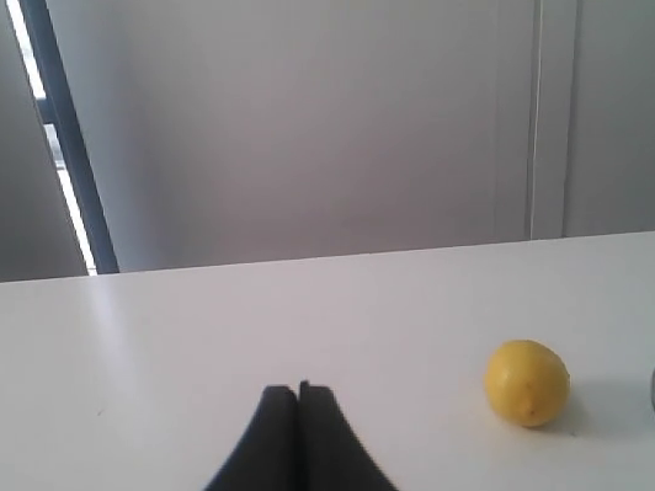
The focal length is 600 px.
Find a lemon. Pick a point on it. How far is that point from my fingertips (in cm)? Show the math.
Where the fingertips would meet: at (297, 429), depth ~ 12.0 cm
Lemon: at (527, 383), depth ~ 39.9 cm
Ahead = object depth - fingertip depth = 39.9 - 12.0 = 27.9 cm
Right of the fingertips ~ 15.5 cm
Down from the fingertips ~ 4.4 cm
Straight-line distance = sqrt(ahead**2 + right**2 + down**2) = sqrt(27.9**2 + 15.5**2 + 4.4**2) = 32.2 cm
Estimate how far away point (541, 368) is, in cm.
40.2
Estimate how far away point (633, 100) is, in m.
0.896
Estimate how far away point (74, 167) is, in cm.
98.5
